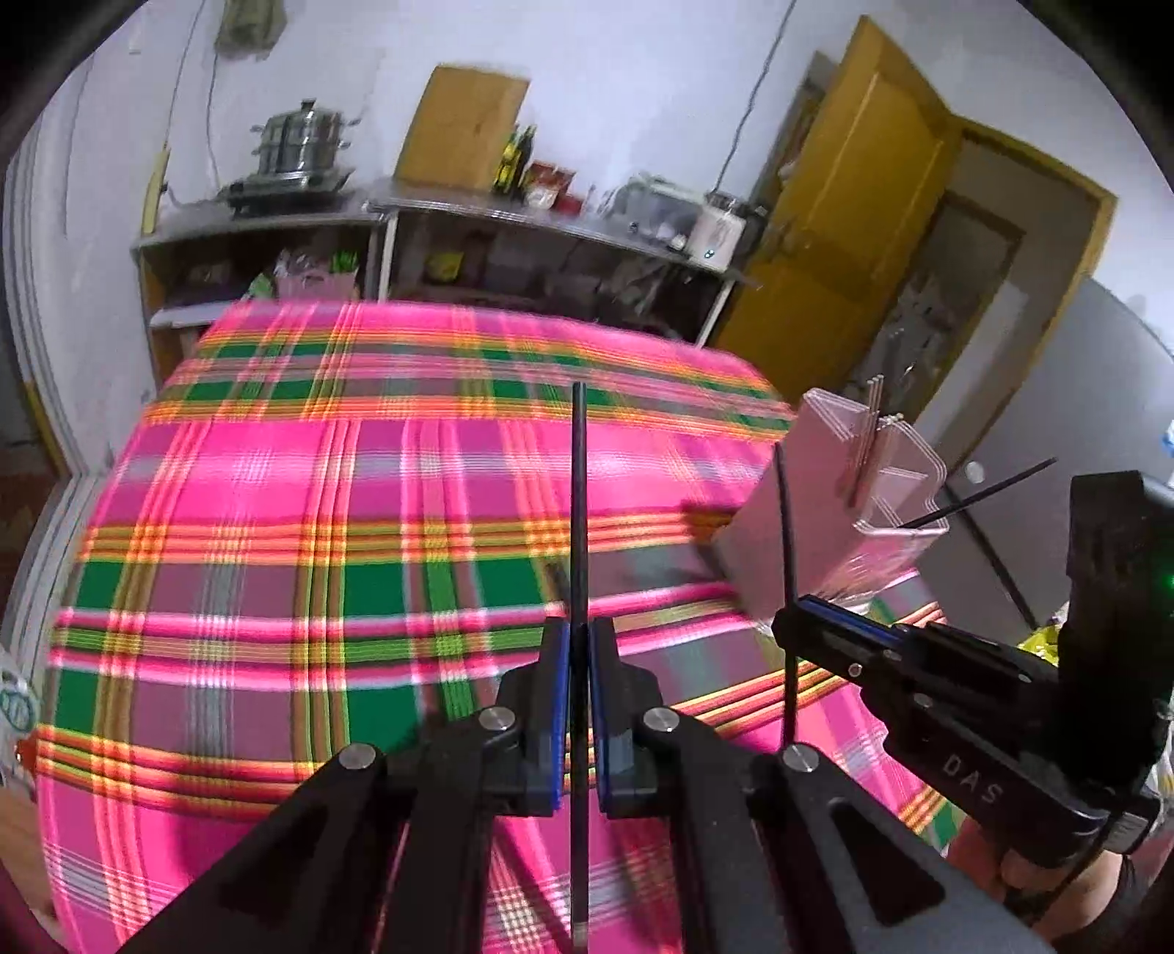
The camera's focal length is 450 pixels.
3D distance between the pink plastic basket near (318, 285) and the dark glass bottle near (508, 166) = 28.7 in
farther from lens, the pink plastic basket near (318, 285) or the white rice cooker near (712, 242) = the white rice cooker
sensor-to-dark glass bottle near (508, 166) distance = 44.2 in
